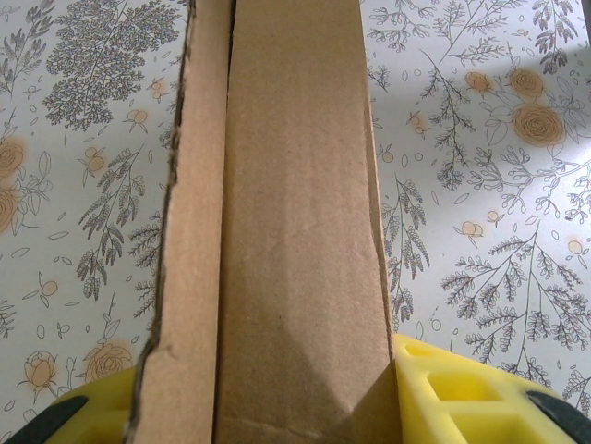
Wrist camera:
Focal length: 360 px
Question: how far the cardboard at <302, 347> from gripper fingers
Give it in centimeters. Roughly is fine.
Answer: 3 cm

